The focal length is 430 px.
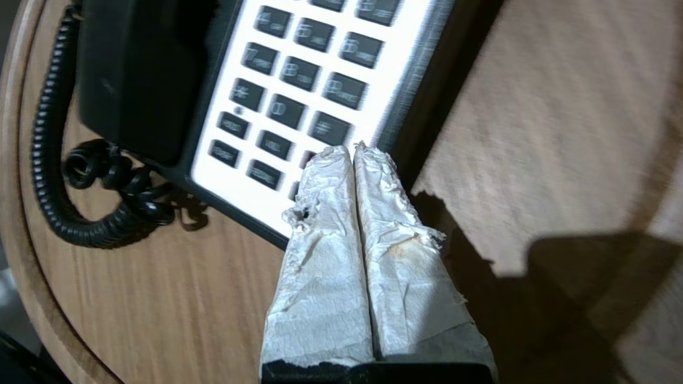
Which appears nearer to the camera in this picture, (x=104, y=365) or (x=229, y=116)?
(x=229, y=116)

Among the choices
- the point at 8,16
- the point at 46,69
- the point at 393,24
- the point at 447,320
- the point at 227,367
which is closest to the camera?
the point at 447,320

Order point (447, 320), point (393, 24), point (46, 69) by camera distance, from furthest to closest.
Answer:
point (46, 69)
point (393, 24)
point (447, 320)

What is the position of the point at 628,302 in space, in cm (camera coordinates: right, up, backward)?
(9.5, -3.7, -14.7)

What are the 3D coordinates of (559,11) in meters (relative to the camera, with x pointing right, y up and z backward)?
(0.080, 0.066, -0.161)

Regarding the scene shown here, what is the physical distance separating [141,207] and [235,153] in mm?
62

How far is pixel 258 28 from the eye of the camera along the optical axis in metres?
0.163

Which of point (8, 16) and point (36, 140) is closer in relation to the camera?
point (36, 140)

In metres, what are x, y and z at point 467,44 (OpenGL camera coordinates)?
(0.050, 0.059, -0.174)

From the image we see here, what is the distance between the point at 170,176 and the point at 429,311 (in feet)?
0.475

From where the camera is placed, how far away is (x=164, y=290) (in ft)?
0.716

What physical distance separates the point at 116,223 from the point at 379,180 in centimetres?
16.4

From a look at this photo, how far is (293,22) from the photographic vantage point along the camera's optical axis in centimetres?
15.7

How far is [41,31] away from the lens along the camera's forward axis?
0.272 metres

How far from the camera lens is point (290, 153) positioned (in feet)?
0.523

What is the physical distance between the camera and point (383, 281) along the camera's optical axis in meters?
0.079

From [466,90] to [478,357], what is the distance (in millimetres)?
125

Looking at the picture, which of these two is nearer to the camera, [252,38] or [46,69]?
[252,38]

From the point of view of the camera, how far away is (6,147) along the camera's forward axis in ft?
0.933

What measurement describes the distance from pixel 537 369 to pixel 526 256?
3.9 centimetres

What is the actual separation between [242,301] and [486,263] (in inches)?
4.35

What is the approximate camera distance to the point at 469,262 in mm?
168

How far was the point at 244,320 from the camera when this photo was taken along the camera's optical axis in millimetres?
199
